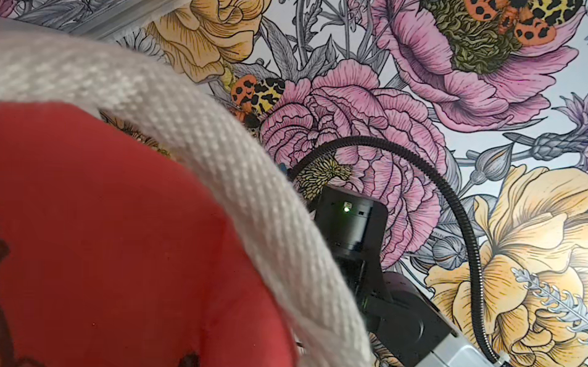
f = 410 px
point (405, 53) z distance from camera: 697 mm.
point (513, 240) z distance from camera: 758 mm.
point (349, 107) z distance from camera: 715 mm.
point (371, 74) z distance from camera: 704 mm.
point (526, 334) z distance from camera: 791 mm.
